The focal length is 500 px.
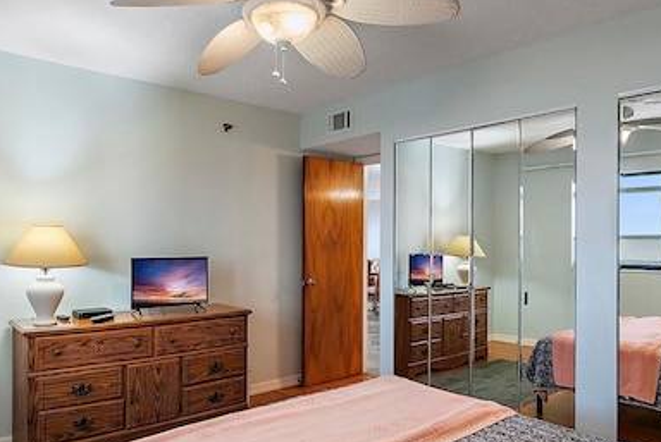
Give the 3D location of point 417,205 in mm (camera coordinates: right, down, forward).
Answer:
(664, -115, 4108)

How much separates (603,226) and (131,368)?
2.93 metres

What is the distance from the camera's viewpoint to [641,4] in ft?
9.38

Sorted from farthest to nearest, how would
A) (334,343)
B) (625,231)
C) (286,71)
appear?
(334,343) > (286,71) > (625,231)

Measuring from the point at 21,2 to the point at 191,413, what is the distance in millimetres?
2685

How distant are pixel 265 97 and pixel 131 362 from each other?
238cm

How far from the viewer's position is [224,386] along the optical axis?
140 inches

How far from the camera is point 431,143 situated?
13.1 ft

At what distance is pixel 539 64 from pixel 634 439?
222cm

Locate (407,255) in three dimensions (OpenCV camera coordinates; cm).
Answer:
(59, 28, 414)

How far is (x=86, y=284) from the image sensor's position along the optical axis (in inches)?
133

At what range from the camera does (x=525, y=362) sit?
11.3ft

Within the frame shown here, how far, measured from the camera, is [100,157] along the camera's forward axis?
11.4ft

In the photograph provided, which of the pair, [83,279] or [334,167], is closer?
[83,279]

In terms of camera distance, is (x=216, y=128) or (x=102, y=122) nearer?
(x=102, y=122)

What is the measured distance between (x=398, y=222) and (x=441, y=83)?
1.09 meters

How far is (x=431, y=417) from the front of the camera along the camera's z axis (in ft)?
6.93

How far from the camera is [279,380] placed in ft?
14.9

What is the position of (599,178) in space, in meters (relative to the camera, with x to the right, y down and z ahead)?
(1.50, -0.24, 3.07)

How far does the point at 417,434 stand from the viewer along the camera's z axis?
1.92m

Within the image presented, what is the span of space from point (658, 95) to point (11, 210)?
3843 millimetres

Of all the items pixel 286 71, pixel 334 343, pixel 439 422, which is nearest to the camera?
pixel 439 422

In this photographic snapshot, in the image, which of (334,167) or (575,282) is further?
(334,167)
